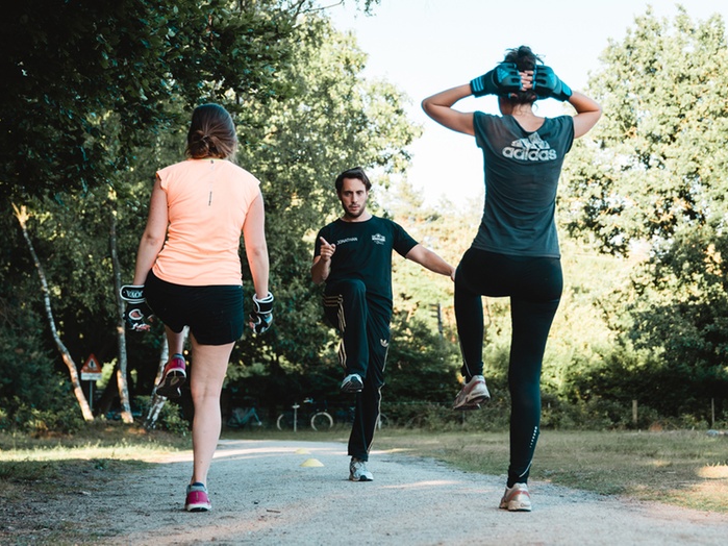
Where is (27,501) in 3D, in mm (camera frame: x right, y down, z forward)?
(-2304, 1566, 6206)

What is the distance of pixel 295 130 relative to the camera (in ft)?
85.1

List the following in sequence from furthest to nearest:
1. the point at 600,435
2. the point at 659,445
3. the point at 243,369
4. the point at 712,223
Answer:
the point at 243,369, the point at 712,223, the point at 600,435, the point at 659,445

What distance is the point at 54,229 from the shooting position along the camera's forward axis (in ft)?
72.3

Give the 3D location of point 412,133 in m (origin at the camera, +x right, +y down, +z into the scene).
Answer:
(1.95, -5.56, 36.71)

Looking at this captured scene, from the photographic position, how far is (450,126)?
218 inches

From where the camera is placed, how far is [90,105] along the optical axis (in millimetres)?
8554

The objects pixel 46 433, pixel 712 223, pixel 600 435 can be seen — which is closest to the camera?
pixel 46 433

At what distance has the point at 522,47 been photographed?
5.41m

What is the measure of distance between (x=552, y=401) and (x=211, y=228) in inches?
1176

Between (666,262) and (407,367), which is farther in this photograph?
(407,367)

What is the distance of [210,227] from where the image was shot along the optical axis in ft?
18.0

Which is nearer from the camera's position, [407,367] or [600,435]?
[600,435]

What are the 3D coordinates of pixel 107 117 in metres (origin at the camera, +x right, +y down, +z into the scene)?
(-5.22, -3.17, 18.51)

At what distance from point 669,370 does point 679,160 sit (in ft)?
25.8

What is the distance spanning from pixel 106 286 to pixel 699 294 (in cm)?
1883

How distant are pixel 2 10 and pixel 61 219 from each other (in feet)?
50.8

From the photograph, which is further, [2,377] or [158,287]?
[2,377]

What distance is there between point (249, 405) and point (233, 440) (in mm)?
15893

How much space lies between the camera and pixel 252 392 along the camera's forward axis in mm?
42822

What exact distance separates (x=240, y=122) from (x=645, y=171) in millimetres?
23108

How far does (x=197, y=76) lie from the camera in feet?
31.8

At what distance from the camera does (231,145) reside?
5761mm
